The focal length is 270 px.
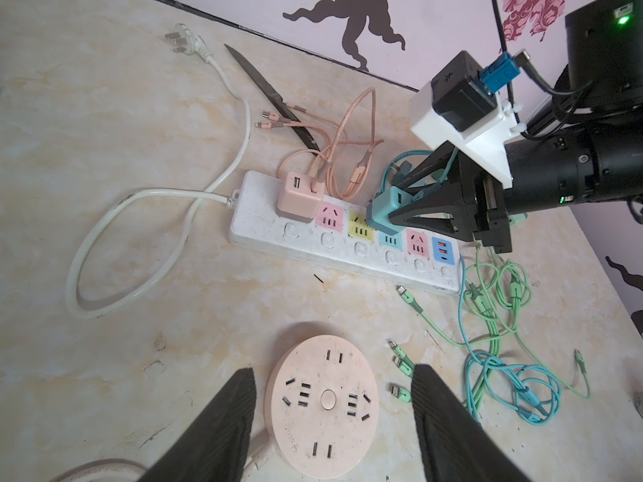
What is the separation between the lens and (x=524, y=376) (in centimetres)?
36.7

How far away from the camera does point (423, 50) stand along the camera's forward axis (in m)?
0.556

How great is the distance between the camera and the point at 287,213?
286mm

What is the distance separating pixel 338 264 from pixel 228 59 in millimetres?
337

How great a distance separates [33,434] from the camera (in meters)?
0.194

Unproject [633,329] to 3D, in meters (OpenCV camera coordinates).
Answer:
(0.615, 0.163, 0.513)

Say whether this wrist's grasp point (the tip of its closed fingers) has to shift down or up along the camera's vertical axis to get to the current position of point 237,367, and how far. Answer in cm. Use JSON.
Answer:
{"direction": "down", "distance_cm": 6.0}

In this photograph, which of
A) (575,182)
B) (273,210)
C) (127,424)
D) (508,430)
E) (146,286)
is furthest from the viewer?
(508,430)

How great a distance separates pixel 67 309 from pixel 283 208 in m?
0.190

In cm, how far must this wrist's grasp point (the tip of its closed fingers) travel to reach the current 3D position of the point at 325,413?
16.5

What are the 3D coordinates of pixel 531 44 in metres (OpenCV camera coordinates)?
(0.481, -0.422, 0.583)

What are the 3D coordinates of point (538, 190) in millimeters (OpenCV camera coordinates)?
(166, -37, 199)

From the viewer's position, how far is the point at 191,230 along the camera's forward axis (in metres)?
0.284

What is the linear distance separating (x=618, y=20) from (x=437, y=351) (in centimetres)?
31.2

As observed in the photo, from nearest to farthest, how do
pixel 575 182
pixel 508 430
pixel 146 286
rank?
pixel 575 182
pixel 146 286
pixel 508 430

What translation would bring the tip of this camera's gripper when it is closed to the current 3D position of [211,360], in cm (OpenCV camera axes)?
(-10.0, 5.1, 14.9)

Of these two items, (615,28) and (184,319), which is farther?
(184,319)

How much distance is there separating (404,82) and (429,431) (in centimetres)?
67.5

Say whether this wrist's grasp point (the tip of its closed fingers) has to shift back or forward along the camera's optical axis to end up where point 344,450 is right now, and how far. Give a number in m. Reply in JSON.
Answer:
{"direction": "forward", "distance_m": 0.132}

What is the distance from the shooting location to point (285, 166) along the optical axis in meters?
0.361

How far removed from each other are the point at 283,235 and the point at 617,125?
27.6 cm

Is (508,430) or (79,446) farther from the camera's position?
(508,430)

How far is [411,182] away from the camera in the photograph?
0.890 ft

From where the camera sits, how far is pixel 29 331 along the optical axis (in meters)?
0.212

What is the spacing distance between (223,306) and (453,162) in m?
0.248

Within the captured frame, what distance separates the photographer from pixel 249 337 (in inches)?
10.38
